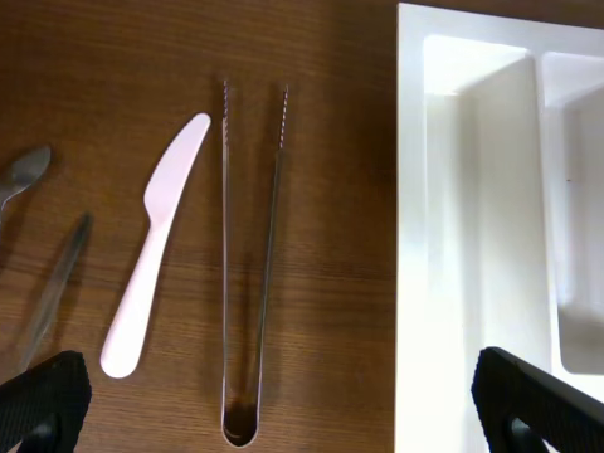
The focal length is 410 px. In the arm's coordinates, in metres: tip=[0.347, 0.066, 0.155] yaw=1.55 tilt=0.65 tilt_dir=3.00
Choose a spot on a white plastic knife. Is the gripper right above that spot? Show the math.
White plastic knife: at (166, 183)
Where the gripper would land: (257, 330)
Offset right in the image ≈ -0.060 m
Offset up in the image ≈ 0.091 m
Image right, in the arm's axes = (cos(yaw), sin(yaw)) = (cos(1.55), sin(1.55)) = (0.021, 1.000)
Image up, in the arm's axes = (-sin(yaw), cos(yaw)) = (-1.000, 0.021)
Move = offset right × image right + offset up × image up = -0.060 × (0.021, 1.000) + 0.091 × (-1.000, 0.021) = (-0.092, -0.058) m
New position = tip + move = (0.347, 0.066) + (-0.092, -0.058) = (0.255, 0.008) m
Distance to move = √((-0.092)² + (-0.058)²) = 0.109 m
Lined up (within 0.02 m)? 0.109 ≥ 0.02, so no
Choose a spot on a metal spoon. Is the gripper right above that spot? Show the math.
Metal spoon: at (29, 165)
Where the gripper would land: (257, 330)
Offset right in the image ≈ -0.146 m
Offset up in the image ≈ 0.100 m
Image right, in the arm's axes = (cos(yaw), sin(yaw)) = (cos(1.55), sin(1.55)) = (0.021, 1.000)
Image up, in the arm's axes = (-sin(yaw), cos(yaw)) = (-1.000, 0.021)
Move = offset right × image right + offset up × image up = -0.146 × (0.021, 1.000) + 0.100 × (-1.000, 0.021) = (-0.103, -0.144) m
New position = tip + move = (0.347, 0.066) + (-0.103, -0.144) = (0.244, -0.078) m
Distance to move = √((-0.103)² + (-0.144)²) = 0.177 m
Lined up (within 0.02 m)? 0.177 ≥ 0.02, so no
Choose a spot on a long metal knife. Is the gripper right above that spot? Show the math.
Long metal knife: at (54, 287)
Where the gripper would land: (257, 330)
Offset right in the image ≈ -0.123 m
Offset up in the image ≈ 0.023 m
Image right, in the arm's axes = (cos(yaw), sin(yaw)) = (cos(1.55), sin(1.55)) = (0.021, 1.000)
Image up, in the arm's axes = (-sin(yaw), cos(yaw)) = (-1.000, 0.021)
Move = offset right × image right + offset up × image up = -0.123 × (0.021, 1.000) + 0.023 × (-1.000, 0.021) = (-0.026, -0.123) m
New position = tip + move = (0.347, 0.066) + (-0.026, -0.123) = (0.321, -0.057) m
Distance to move = √((-0.026)² + (-0.123)²) = 0.126 m
Lined up (within 0.02 m)? 0.126 ≥ 0.02, so no
